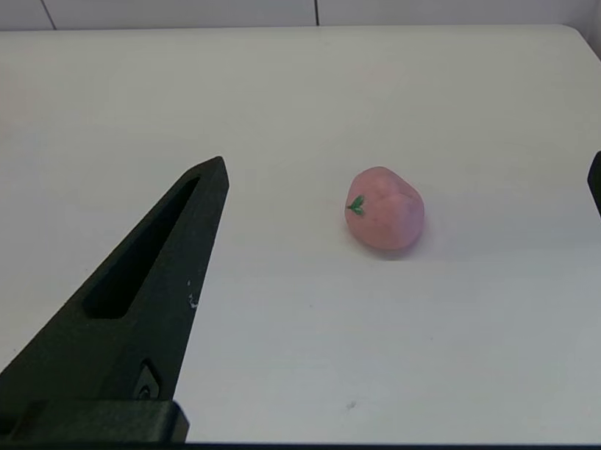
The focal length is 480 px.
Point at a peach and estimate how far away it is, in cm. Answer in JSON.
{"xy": [385, 209], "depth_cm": 30.8}
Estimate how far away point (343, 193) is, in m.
0.39
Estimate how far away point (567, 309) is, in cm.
29.6
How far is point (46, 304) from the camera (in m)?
0.31
